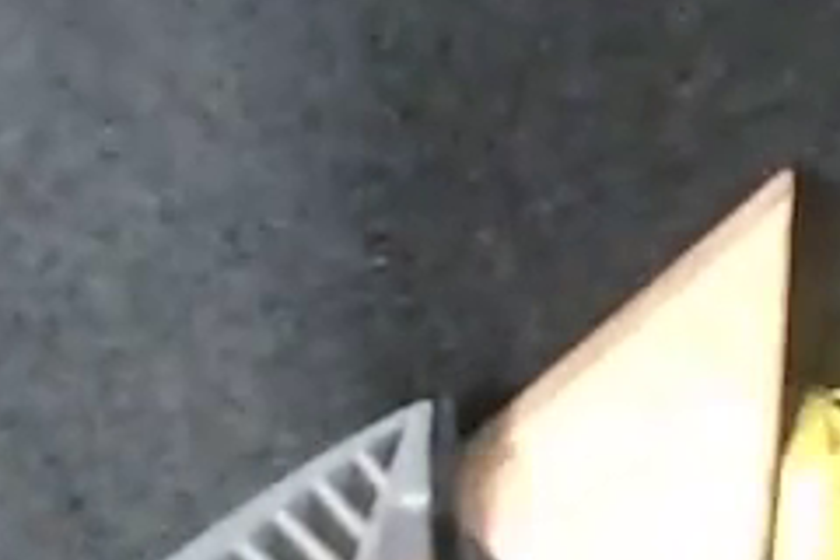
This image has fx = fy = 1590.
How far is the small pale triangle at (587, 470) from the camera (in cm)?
11.7
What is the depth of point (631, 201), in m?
0.114
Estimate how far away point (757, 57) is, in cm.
11.1
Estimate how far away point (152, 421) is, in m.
0.125
